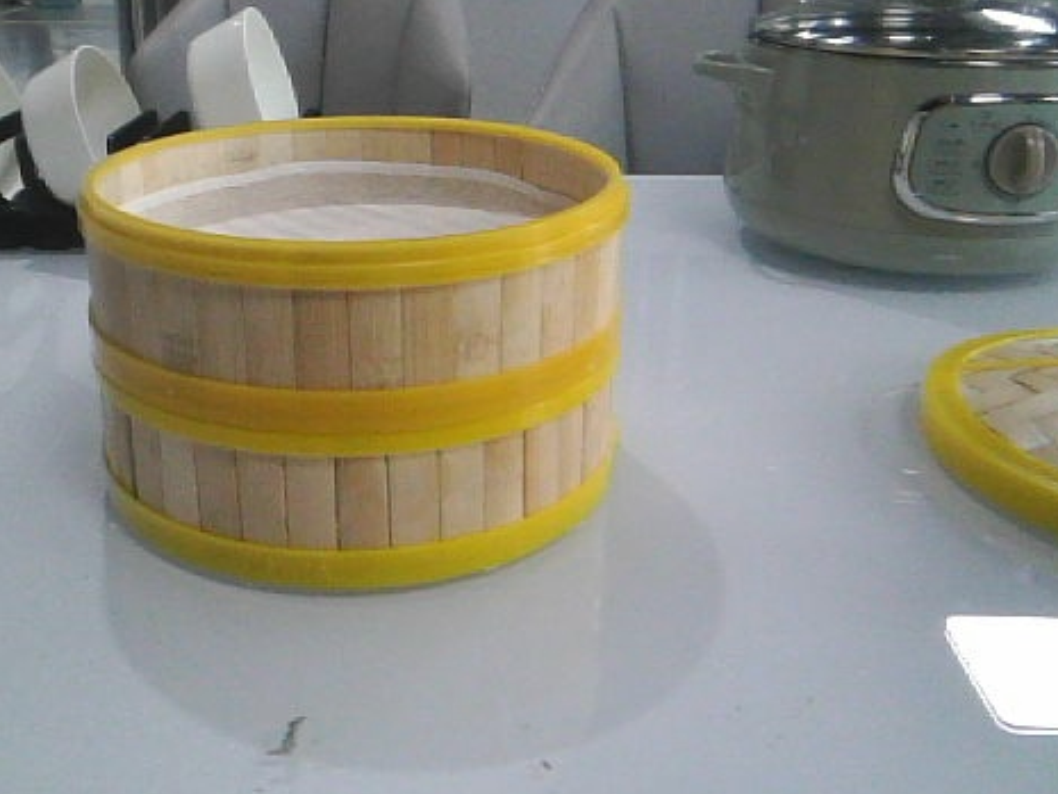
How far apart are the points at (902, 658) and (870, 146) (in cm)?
38.2
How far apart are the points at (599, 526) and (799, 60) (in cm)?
38.3
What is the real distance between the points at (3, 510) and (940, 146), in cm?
52.9
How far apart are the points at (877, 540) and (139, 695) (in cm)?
28.1
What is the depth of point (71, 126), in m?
0.729
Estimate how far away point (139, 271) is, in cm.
38.3
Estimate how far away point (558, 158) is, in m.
0.507
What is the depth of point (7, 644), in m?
0.380
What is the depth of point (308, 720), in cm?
34.6
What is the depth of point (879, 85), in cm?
64.7
